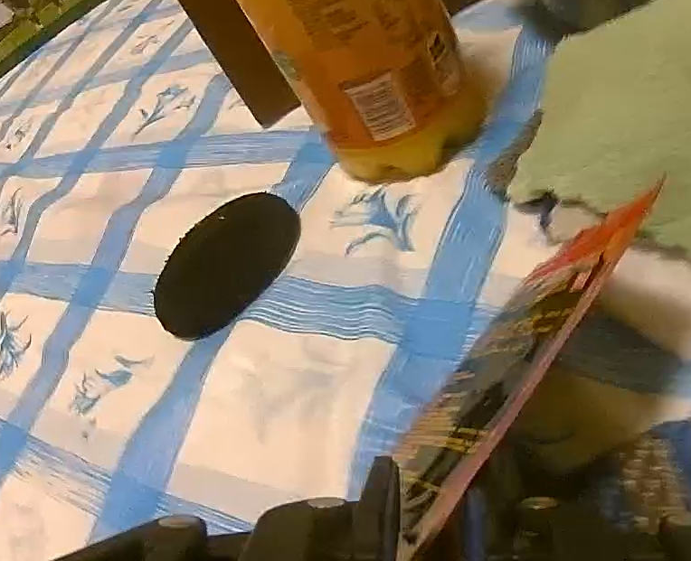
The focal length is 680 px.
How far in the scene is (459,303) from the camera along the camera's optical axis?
27.2 centimetres

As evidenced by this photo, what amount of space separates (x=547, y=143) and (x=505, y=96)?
0.313ft

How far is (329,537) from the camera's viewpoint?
3.73 inches

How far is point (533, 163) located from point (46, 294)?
31.8 centimetres

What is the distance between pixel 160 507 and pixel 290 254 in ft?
0.44

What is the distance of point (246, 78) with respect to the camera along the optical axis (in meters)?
0.39

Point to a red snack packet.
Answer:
[528,334]

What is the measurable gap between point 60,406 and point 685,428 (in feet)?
1.00

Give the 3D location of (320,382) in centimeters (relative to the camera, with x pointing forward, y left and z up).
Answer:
(27.8, 1.1, -4.2)

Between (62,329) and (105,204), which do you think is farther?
(105,204)

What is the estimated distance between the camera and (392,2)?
0.27 metres

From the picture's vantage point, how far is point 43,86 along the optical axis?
691 mm

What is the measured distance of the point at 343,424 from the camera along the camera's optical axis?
0.854ft

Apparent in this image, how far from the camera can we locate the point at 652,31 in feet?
0.77

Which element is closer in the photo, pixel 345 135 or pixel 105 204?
pixel 345 135

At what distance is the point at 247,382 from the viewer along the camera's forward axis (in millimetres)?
294

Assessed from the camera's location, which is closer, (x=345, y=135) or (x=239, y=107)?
(x=345, y=135)

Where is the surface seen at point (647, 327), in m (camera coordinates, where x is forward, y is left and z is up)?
(0.225, -0.108, -0.016)
